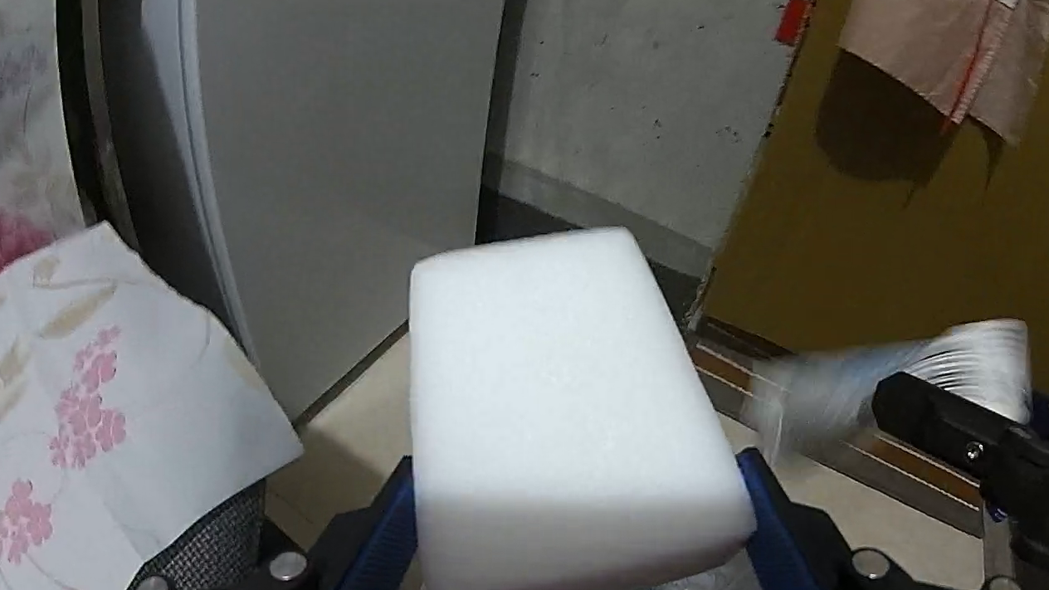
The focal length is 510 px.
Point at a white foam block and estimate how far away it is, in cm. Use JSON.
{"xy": [573, 456], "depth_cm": 10.3}
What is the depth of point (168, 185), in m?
0.411
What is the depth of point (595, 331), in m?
0.124
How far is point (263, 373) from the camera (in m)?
0.549
